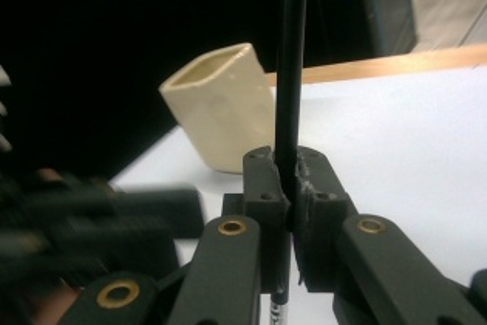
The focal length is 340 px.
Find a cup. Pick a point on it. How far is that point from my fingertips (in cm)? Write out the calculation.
Where the fingertips would meet: pixel (284, 205), depth ~ 11.2 cm
Cup: pixel (215, 93), depth ~ 29.5 cm
Ahead = object depth - fingertip depth = 29.5 - 11.2 = 18.3 cm
Right of the fingertips ~ -4.6 cm
Down from the fingertips ~ -8.7 cm
Total distance = sqrt(ahead**2 + right**2 + down**2) = sqrt(18.3**2 + (-4.6)**2 + (-8.7)**2) = 20.8 cm
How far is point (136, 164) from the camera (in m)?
0.500
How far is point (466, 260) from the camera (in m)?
0.190
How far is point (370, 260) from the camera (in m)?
0.065
